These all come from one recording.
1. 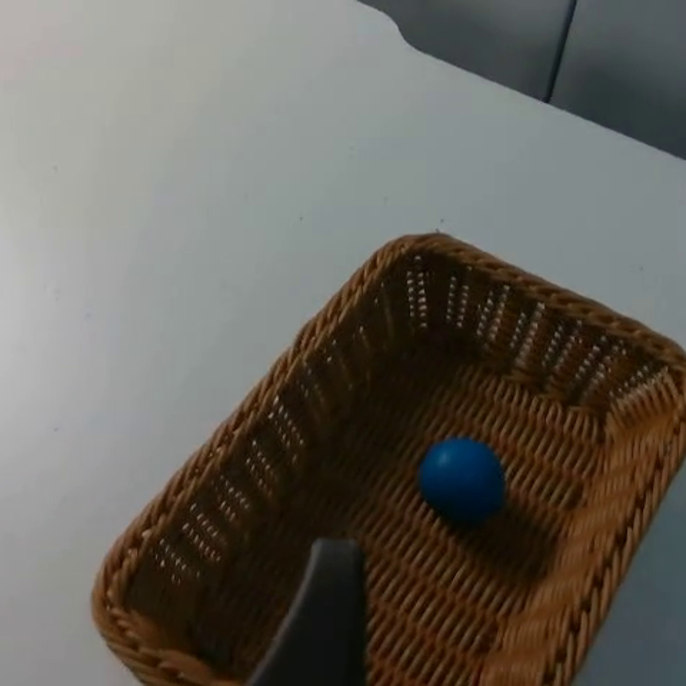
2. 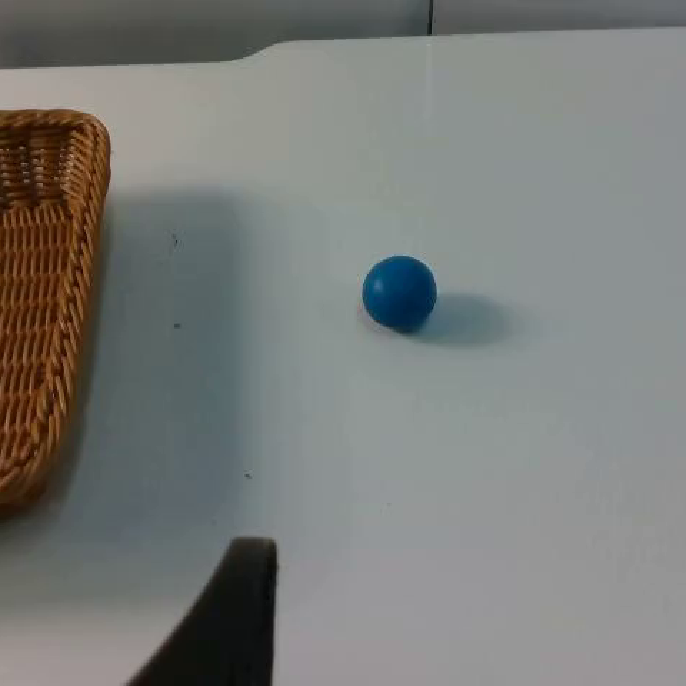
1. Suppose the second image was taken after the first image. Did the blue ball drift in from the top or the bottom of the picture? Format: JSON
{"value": "the bottom"}
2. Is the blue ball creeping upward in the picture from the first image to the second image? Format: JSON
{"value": "yes"}
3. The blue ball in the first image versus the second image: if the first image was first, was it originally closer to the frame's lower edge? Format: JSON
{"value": "yes"}
